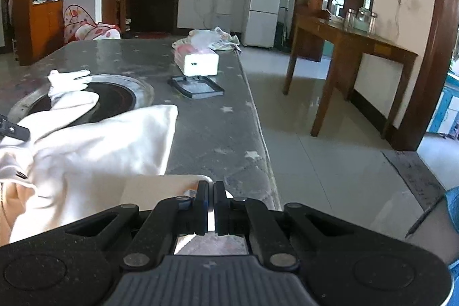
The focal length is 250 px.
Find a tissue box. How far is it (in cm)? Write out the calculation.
Location: (193, 61)
Edge pixels: (196, 49), (196, 75)
Size in the image = 75 - 49 = 26 px
True size ≈ 6.4 cm
Distance from the camera = focal length · true size / size in the image = 250 · 6.4 / 26 = 61.5 cm
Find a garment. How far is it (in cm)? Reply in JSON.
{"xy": [54, 179], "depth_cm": 25.8}
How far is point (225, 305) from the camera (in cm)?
4.0
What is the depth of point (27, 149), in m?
0.261
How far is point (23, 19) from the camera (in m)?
2.332
